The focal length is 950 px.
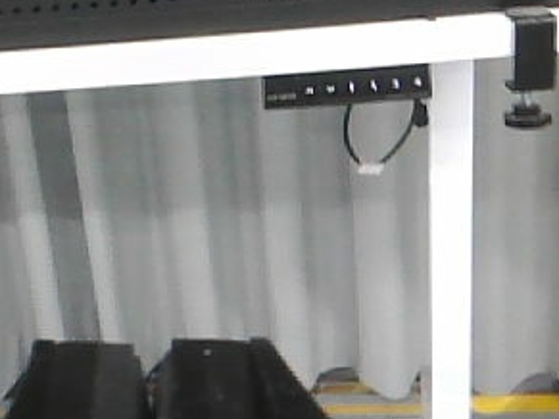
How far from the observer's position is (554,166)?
5.110 ft

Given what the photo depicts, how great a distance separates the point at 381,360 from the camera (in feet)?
5.447

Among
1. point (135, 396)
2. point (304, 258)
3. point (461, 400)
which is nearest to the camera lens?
point (135, 396)

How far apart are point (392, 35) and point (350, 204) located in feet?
2.772

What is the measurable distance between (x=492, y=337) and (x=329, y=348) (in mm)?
266

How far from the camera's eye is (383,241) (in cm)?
156.8

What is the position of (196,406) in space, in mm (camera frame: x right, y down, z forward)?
(-9, 20, 100)

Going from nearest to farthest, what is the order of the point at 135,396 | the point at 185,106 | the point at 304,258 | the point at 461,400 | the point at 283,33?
1. the point at 135,396
2. the point at 283,33
3. the point at 461,400
4. the point at 185,106
5. the point at 304,258

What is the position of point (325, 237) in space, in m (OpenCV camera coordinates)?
(0.074, 0.045, 1.602)

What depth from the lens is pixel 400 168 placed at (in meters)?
1.512

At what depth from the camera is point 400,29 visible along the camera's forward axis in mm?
742

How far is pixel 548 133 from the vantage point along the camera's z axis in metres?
1.523

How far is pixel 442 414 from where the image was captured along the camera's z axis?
1.177m

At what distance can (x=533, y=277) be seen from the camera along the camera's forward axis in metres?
1.632

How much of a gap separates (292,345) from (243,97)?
0.441m

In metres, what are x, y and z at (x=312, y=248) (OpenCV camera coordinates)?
(0.053, 0.065, 1.608)

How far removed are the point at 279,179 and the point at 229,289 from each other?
22.9cm

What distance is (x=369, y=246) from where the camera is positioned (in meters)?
1.580

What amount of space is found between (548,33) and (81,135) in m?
0.895

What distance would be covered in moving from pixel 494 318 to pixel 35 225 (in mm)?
765

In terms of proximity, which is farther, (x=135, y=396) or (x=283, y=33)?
(x=283, y=33)

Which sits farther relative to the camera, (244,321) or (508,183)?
(244,321)

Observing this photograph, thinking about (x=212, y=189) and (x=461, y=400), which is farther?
(x=212, y=189)
